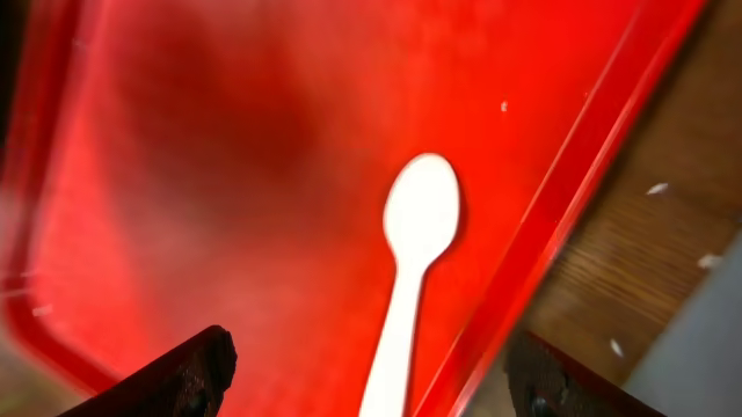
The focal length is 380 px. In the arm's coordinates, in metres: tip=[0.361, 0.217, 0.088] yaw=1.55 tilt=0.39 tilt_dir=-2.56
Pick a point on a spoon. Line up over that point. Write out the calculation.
Spoon: pixel (421, 210)
Going straight down, the gripper lands at: (409, 261)
Offset right in the image: about 0.005 m
Offset up in the image: about 0.025 m
Image right, in the arm's axes = (cos(yaw), sin(yaw)) = (cos(1.55), sin(1.55)) = (0.021, 1.000)
Image up, in the arm's axes = (-sin(yaw), cos(yaw)) = (-1.000, 0.021)
Move = offset right * image right + offset up * image up = 0.005 * (0.021, 1.000) + 0.025 * (-1.000, 0.021) = (-0.025, 0.006) m
Goal = tip + move = (0.361, 0.217) + (-0.025, 0.006) = (0.336, 0.223) m
Length of the move = sqrt((-0.025)^2 + 0.006^2) = 0.026 m
Lined up before moving (within 0.02 m)? 0.026 >= 0.02, so no
